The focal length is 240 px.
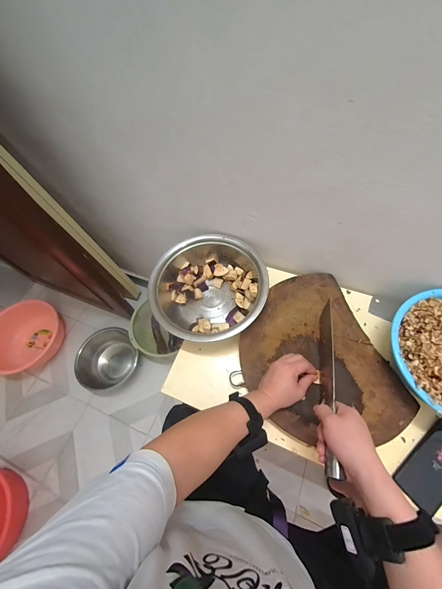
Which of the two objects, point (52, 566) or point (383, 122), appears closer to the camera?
point (52, 566)

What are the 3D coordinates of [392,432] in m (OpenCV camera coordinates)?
(0.324, 0.261, 0.453)

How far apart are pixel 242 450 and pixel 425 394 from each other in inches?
13.14

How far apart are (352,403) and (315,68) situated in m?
0.558

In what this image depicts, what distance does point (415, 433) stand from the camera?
47.8cm

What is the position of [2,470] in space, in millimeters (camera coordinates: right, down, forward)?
(-785, 633, 860)

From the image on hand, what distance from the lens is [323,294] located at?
58.1cm

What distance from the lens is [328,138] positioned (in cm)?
35.7

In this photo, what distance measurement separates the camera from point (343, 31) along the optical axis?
27.6 centimetres

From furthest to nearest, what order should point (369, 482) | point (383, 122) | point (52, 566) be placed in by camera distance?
1. point (383, 122)
2. point (369, 482)
3. point (52, 566)

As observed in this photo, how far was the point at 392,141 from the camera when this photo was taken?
0.325 meters

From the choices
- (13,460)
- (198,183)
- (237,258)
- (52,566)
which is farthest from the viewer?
(13,460)

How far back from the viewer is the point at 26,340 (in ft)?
3.823

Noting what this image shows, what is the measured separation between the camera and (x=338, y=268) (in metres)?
0.582

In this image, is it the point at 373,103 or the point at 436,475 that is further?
the point at 436,475

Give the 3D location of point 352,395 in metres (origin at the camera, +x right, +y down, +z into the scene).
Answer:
(0.268, 0.207, 0.488)

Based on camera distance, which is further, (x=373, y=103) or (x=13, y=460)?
(x=13, y=460)

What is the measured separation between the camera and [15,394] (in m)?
1.030

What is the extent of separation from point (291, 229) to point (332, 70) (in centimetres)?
28.9

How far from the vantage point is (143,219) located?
47.43 inches

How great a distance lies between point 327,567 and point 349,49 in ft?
2.597

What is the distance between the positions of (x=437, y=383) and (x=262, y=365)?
307 mm

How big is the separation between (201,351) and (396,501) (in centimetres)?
41.2
